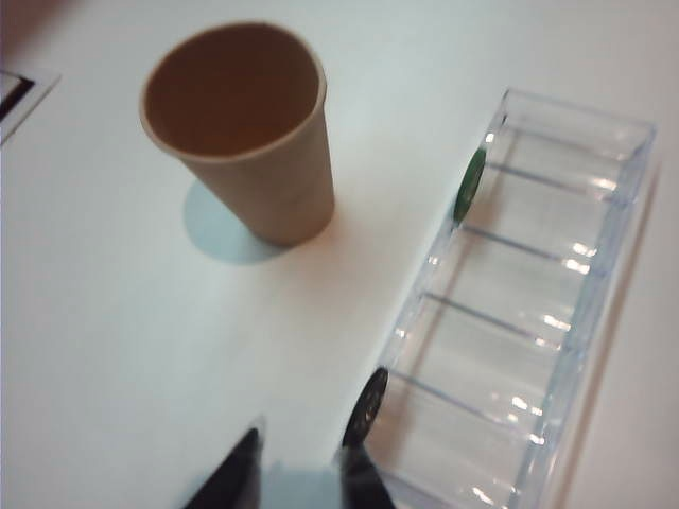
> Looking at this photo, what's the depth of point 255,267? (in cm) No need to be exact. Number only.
26
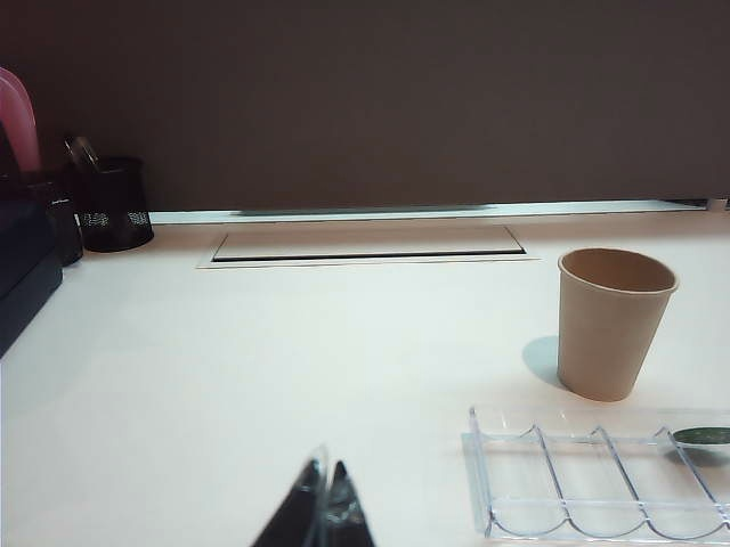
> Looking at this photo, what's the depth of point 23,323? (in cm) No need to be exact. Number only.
47
